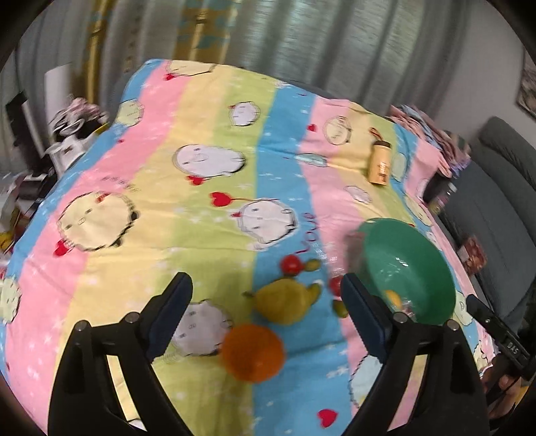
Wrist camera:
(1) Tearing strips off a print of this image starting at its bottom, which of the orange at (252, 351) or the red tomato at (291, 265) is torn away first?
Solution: the orange
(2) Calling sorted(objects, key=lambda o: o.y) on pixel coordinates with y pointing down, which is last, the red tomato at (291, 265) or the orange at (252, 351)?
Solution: the orange
